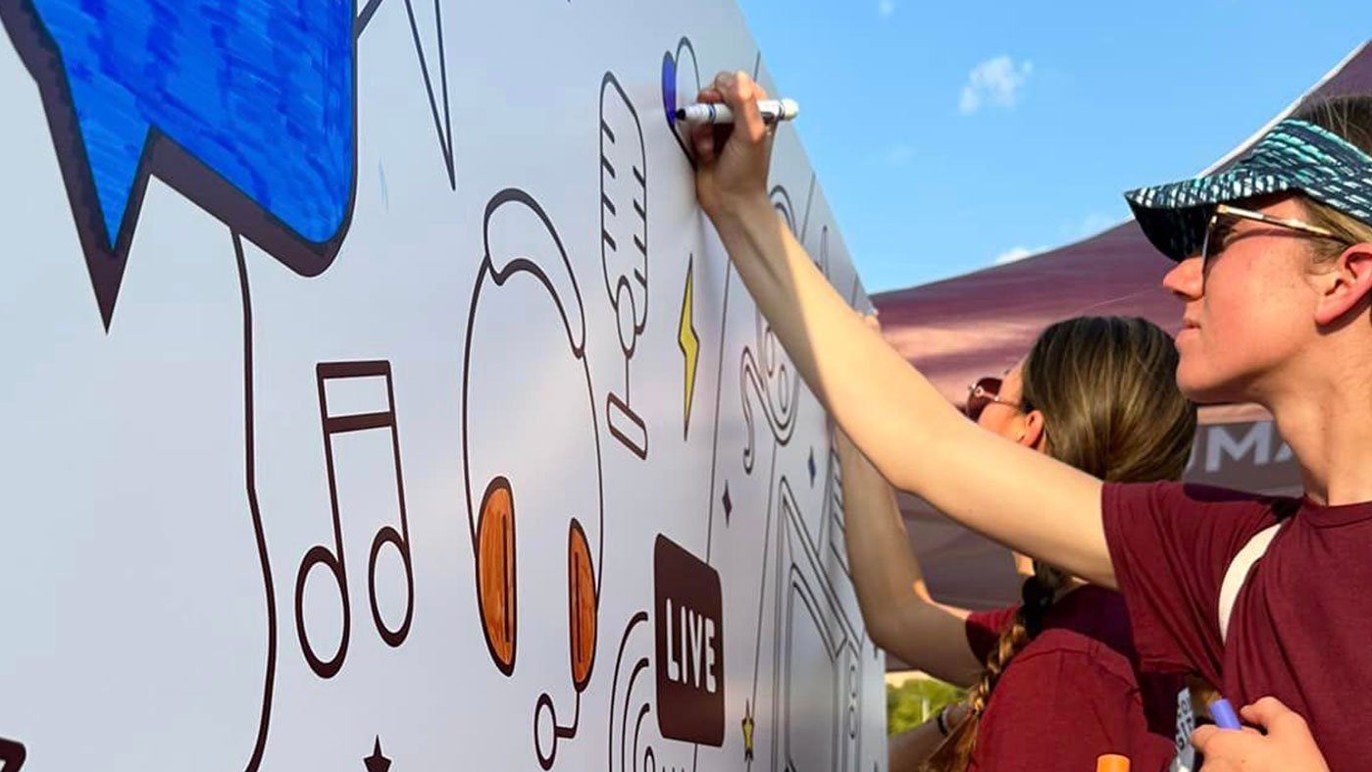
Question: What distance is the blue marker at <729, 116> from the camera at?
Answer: 6.7 feet

